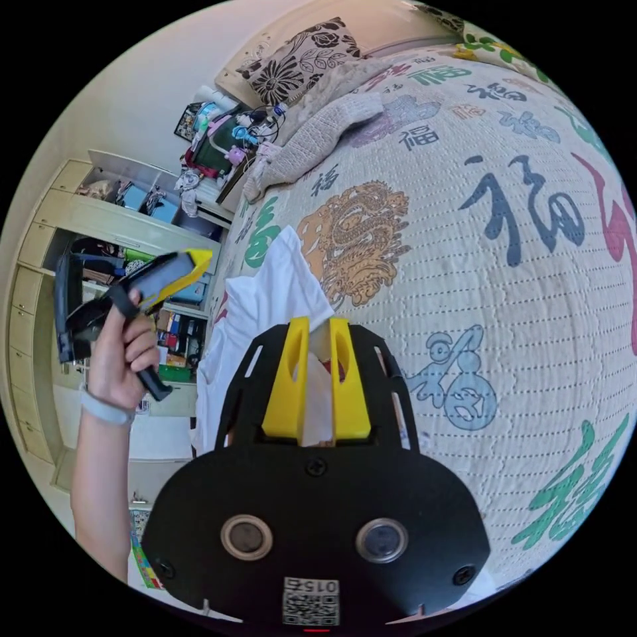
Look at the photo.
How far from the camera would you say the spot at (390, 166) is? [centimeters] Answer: 16.1
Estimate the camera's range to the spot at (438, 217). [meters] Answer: 0.117
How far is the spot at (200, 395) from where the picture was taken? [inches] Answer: 18.0
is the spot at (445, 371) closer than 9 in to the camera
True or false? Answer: true
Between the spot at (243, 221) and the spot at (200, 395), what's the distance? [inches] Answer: 21.9
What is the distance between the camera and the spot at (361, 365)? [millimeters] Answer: 81
